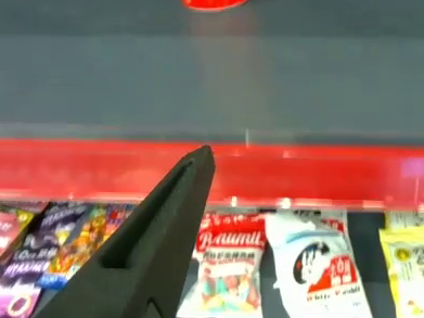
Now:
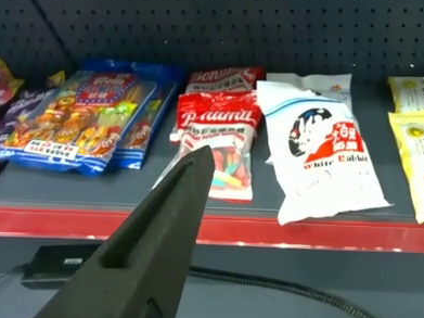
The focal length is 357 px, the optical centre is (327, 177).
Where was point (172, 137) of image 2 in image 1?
[192, 256]
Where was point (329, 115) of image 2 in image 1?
[327, 249]
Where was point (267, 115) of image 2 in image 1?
[274, 247]
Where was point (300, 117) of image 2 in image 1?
[303, 251]
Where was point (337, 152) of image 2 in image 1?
[334, 286]
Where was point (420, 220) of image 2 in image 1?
out of view
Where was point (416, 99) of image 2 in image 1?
[404, 215]
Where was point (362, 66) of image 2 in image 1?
hidden
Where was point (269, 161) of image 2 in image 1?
[276, 286]
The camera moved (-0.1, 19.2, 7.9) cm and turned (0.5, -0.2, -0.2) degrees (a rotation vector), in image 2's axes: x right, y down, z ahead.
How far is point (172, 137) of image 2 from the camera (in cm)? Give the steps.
Same point in image 1: (192, 256)
Lens distortion: small
Corrected for the turn = (192, 256) rotated by (-0.5, 0.2, 0.2) degrees = (193, 259)
Shift in y = 259 − 137 = 122 px
Pixels from centre = 259 − 177 = 82 px
Depth = (focal length × move down − pixels from centre × move ahead) / shift = (357 × 19.2 − 82 × 7.9) / 122 = (6854.4 − 647.8) / 122 = 6206.6 / 122 = 50.9 cm
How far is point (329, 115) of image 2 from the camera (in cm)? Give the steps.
Same point in image 1: (327, 249)
Lens distortion: small
Corrected for the turn = (327, 249) rotated by (-0.5, 0.2, 0.2) degrees = (328, 252)
Shift in y = 252 − 115 = 137 px
Pixels from centre = 252 − 177 = 75 px
Depth = (focal length × move down − pixels from centre × move ahead) / shift = (357 × 19.2 − 75 × 7.9) / 137 = (6854.4 − 592.5) / 137 = 6261.9 / 137 = 45.7 cm
